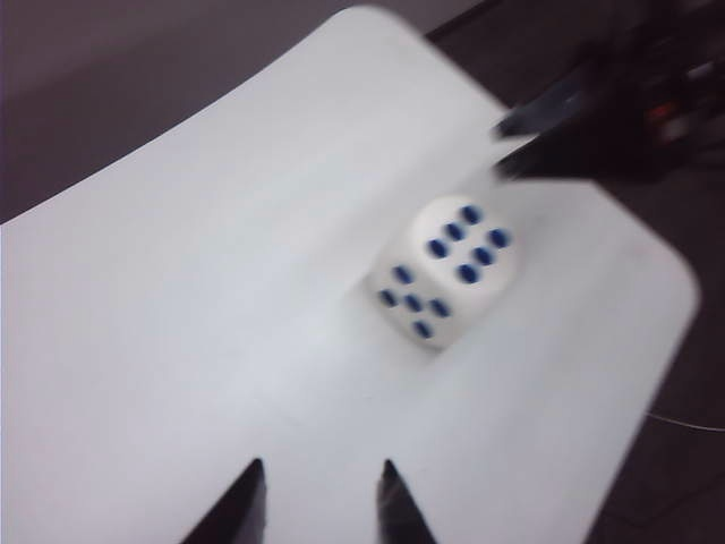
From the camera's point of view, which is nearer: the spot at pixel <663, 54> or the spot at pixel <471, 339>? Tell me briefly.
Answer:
That would be the spot at pixel <663, 54>.
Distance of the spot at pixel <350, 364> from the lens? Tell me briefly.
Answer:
The spot at pixel <350, 364> sits about 36.5 cm away.
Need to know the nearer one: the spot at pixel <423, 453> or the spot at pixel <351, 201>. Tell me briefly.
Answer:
Going with the spot at pixel <423, 453>.
